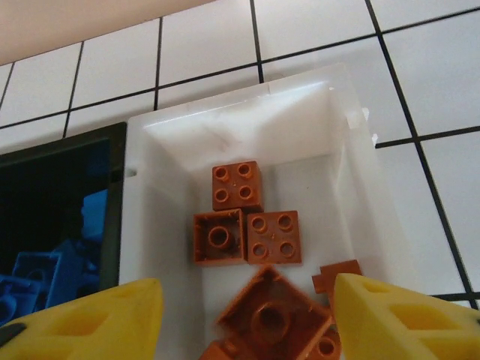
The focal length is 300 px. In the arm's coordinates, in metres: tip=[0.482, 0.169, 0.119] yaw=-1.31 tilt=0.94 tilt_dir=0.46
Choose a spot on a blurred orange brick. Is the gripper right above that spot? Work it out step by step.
Blurred orange brick: at (274, 319)
Spot straight below the gripper: (283, 306)
Error right in the image ≈ -0.006 m
Error up in the image ≈ -0.006 m
Image right, in the arm's axes = (cos(yaw), sin(yaw)) = (cos(-1.31), sin(-1.31)) = (0.258, -0.966)
Image up, in the arm's axes = (-sin(yaw), cos(yaw)) = (0.966, 0.258)
Move = error right * image right + error up * image up = -0.006 * (0.258, -0.966) + (-0.006) * (0.966, 0.258) = (-0.007, 0.004) m
New position = tip + move = (0.482, 0.169) + (-0.007, 0.004) = (0.475, 0.173) m
Length of the move = sqrt((-0.007)^2 + 0.004^2) = 0.008 m
Lined up (within 0.02 m)? 0.008 < 0.02, so yes
